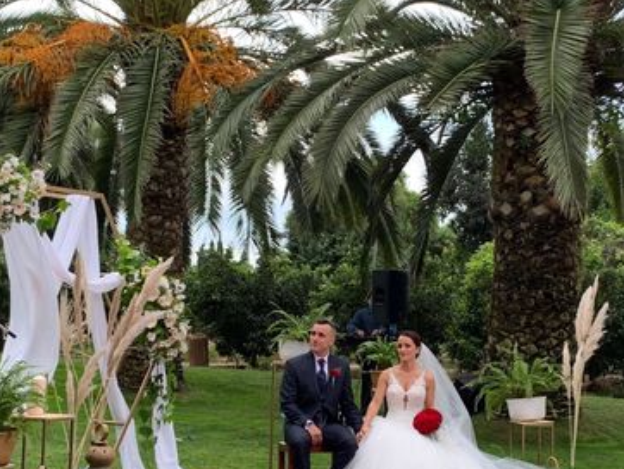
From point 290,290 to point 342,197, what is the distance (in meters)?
7.42

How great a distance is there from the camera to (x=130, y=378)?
15.7 m

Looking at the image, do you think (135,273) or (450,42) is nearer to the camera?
(135,273)

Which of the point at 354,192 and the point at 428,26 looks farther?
the point at 354,192

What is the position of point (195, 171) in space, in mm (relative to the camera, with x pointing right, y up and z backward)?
(-1574, 850, -15671)

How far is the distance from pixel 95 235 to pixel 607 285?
14.5 m

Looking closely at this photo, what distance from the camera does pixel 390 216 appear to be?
17559 millimetres

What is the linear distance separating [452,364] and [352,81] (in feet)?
43.5

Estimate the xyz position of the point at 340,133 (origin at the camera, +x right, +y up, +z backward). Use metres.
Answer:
(0.29, 1.03, -11.84)

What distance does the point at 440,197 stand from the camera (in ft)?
52.1

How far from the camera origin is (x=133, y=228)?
15.5 m

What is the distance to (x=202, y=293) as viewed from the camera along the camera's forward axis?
81.5ft

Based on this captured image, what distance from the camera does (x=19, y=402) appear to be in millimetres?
5983

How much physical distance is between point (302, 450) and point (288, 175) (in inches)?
359

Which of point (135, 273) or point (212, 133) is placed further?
point (212, 133)

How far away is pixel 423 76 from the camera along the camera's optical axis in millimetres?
12041

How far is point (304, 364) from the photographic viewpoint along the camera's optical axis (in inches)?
361

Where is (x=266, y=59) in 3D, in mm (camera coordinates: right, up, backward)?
(-600, 2300, -15252)

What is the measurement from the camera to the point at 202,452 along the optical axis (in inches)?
460

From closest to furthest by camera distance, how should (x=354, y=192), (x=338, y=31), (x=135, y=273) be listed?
(x=135, y=273) < (x=338, y=31) < (x=354, y=192)

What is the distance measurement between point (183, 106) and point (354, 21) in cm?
421

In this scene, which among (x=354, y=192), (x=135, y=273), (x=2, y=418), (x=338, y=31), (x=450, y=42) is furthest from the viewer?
(x=354, y=192)

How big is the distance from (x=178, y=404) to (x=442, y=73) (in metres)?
7.16
